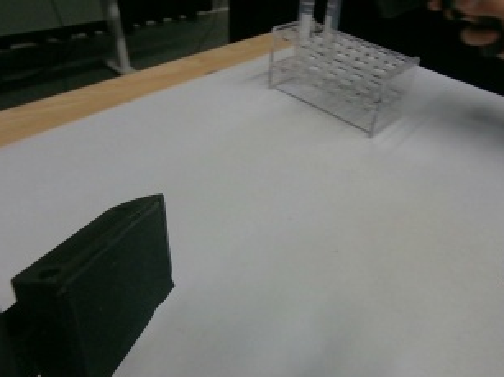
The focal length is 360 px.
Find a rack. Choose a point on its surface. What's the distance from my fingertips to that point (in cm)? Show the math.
Where the fingertips would meet: at (335, 220), depth ≈ 11.4 cm
Rack: at (343, 74), depth ≈ 39.0 cm
Ahead = object depth - fingertip depth = 39.0 - 11.4 = 27.6 cm
Right of the fingertips ≈ 3.3 cm
Down from the fingertips ≈ -14.2 cm
Straight-line distance = √(ahead² + right² + down²) = √(27.6² + 3.3² + (-14.2)²) = 31.2 cm
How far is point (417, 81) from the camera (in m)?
0.54
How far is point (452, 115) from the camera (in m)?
0.47
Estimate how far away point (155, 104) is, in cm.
39.4
